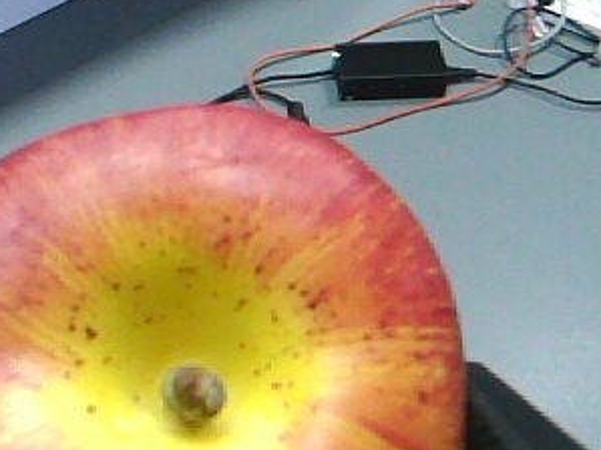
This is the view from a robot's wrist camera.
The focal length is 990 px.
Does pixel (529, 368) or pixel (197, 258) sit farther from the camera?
Pixel (529, 368).
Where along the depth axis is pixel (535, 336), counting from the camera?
About 1.38m.
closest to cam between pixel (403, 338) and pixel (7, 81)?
Pixel (403, 338).
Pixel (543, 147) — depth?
About 1.60m.
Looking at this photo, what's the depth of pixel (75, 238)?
About 0.10m.
